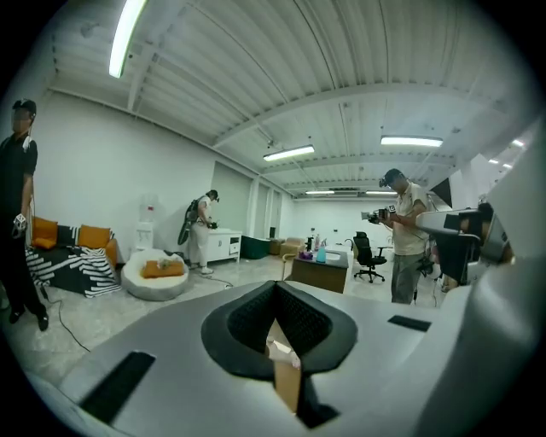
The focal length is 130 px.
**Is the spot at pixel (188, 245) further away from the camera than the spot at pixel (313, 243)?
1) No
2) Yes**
2)

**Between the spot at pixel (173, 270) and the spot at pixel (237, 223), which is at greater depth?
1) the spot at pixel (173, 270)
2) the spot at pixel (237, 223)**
2)

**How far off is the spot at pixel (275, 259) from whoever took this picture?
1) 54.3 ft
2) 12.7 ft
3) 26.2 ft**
2)

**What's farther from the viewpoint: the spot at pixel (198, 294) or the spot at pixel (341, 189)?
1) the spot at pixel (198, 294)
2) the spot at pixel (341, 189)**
2)

